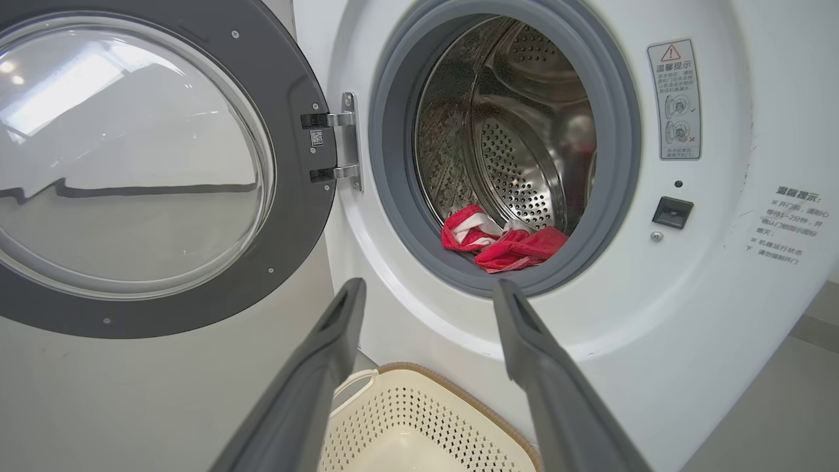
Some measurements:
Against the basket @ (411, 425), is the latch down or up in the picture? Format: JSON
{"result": "up"}
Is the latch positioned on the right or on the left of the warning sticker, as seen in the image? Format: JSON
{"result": "left"}
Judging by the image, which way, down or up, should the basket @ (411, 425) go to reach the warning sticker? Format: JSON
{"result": "up"}
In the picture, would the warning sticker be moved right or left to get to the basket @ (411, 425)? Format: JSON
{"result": "left"}
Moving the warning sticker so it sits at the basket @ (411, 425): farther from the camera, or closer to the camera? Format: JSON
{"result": "farther"}
